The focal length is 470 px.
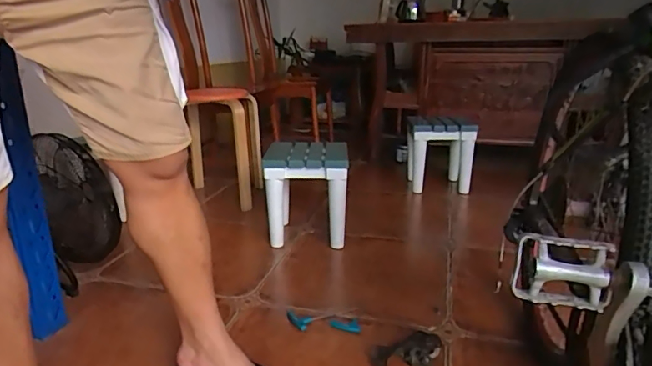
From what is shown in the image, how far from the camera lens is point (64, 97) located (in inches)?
23.60

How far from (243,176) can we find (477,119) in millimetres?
1343

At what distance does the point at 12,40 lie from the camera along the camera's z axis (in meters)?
0.531

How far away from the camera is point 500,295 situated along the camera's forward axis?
1.150 metres

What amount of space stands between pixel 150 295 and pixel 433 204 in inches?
45.29

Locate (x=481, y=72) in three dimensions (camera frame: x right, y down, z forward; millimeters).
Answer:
(762, -544, 2351)

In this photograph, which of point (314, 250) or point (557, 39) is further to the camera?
point (557, 39)

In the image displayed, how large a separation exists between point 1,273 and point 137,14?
0.379 m

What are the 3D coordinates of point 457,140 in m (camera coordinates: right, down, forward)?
(0.550, -0.177, 1.989)

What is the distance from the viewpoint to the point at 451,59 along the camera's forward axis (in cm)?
235.0

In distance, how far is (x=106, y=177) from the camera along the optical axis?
142.0 centimetres

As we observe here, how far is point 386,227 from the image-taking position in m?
1.598

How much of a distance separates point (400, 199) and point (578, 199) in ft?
3.098

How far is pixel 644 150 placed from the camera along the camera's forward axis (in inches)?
24.90

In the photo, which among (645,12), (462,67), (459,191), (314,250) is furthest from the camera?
(462,67)

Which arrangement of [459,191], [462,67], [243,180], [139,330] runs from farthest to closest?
[462,67]
[459,191]
[243,180]
[139,330]

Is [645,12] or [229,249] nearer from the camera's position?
[645,12]

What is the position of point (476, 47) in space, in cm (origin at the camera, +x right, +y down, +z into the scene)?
(72.0, -65.1, 229.8)

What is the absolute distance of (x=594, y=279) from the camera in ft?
1.483

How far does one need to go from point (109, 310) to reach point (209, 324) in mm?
406

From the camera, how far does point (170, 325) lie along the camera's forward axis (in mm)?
1025

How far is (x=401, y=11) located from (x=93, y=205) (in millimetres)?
1764

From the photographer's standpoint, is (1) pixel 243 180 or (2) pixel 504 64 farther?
(2) pixel 504 64
